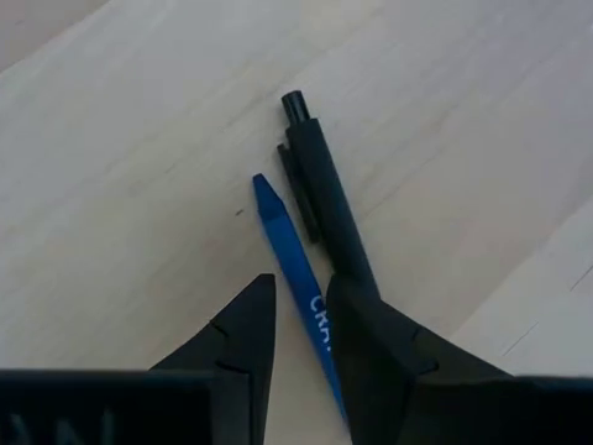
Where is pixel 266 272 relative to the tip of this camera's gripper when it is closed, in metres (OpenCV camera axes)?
(-0.010, -0.006, 0.004)

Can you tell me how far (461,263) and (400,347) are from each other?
7.3 cm

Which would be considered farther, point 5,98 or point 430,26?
point 430,26

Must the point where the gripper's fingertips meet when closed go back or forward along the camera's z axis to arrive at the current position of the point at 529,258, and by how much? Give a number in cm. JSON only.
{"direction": "forward", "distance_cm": 2.6}

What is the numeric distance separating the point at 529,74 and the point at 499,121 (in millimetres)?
20

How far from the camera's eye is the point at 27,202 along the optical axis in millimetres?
99

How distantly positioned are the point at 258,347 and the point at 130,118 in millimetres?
75

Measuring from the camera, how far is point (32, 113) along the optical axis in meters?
0.100

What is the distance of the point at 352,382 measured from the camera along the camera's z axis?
8.3 cm

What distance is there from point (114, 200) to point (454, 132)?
10.5 cm

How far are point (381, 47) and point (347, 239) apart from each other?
0.201ft

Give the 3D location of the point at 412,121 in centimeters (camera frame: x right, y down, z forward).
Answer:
(3.6, -3.1, 12.8)

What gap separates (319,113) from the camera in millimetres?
120

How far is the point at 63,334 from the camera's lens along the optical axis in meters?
0.100

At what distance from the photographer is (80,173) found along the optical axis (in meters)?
0.102

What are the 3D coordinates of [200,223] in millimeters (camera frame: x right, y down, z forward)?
(-27, 0, 110)

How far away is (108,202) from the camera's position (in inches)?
4.09

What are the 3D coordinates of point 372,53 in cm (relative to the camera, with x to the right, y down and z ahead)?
(2.3, -5.2, 12.5)

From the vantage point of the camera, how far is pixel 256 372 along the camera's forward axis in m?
0.063

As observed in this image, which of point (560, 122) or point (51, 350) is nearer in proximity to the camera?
point (51, 350)

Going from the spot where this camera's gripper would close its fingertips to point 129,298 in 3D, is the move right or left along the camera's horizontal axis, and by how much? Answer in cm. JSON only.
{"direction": "left", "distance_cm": 4.7}

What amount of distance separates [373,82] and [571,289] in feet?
0.314

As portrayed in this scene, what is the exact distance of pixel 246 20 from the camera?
0.116 metres

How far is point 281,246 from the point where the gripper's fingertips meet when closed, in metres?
0.015
